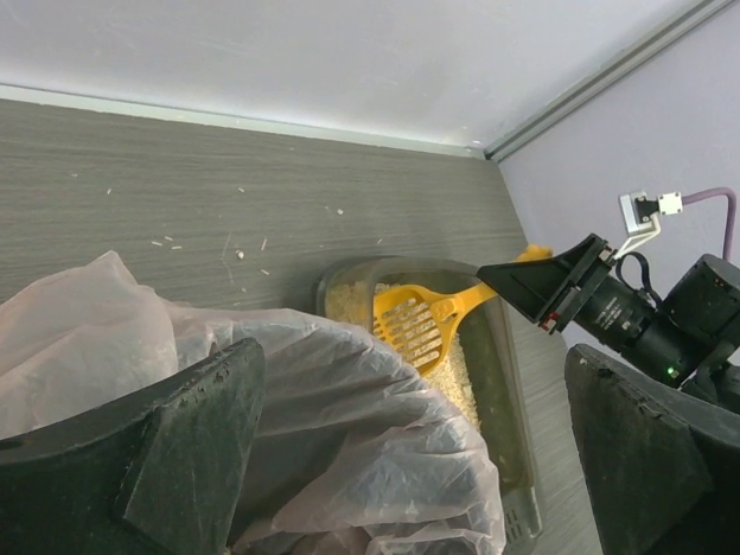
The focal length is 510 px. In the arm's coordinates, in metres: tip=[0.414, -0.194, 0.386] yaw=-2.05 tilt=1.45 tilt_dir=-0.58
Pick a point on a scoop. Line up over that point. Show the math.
Scoop: pixel (420, 314)
Where the gripper would land: (117, 500)
Error right in the image ≈ 0.217 m
Error up in the image ≈ 0.195 m
Image right, in the arm's axes = (cos(yaw), sin(yaw)) = (cos(-2.05), sin(-2.05)) = (-0.461, -0.887)
Image up, in the arm's axes = (-sin(yaw), cos(yaw)) = (0.887, -0.461)
Move = error right × image right + error up × image up = 0.217 × (-0.461, -0.887) + 0.195 × (0.887, -0.461) = (0.073, -0.282) m
Target = tip + move = (0.414, -0.194) + (0.073, -0.282) = (0.487, -0.476) m
Length of the move = √(0.073² + (-0.282)²) = 0.291 m
Lined up before moving (within 0.02 m)? 0.291 ≥ 0.02, so no
